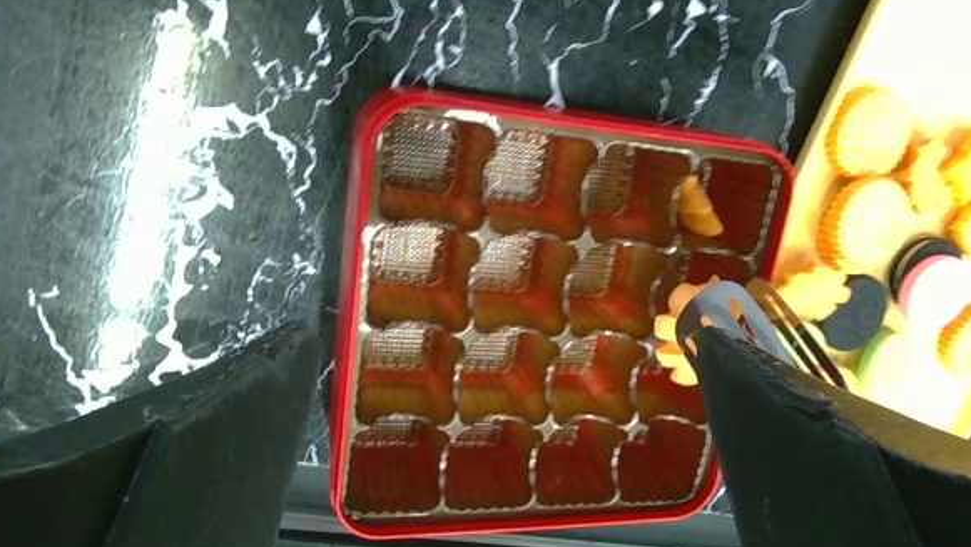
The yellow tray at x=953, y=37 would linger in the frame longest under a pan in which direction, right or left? right
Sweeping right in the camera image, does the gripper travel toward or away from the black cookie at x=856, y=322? toward
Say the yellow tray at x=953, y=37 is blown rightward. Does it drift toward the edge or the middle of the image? the edge
